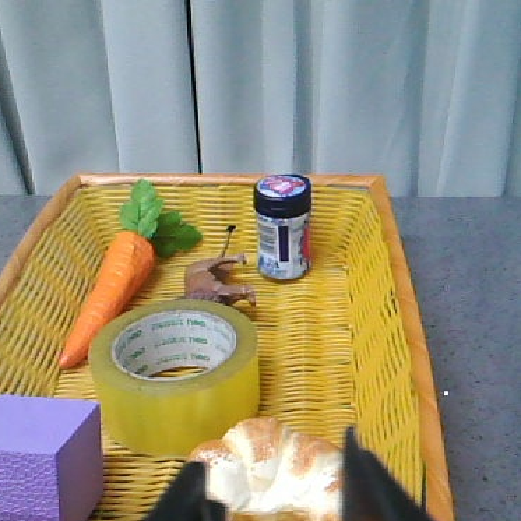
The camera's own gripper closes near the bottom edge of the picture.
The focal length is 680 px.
nearest to gripper (the croissant at (268, 475) | the yellow basket at (404, 321)): the croissant
lateral correction for the purple block at (20, 461): left: 12.2 centimetres
the toy carrot at (115, 287) offset left or right of the jaws: left: 12.2 centimetres
the toy carrot at (115, 287) forward offset from fingertips along the gripper's axis: 41.9 centimetres
the purple block at (20, 461) depth along approach from the gripper tips: 19.0 centimetres
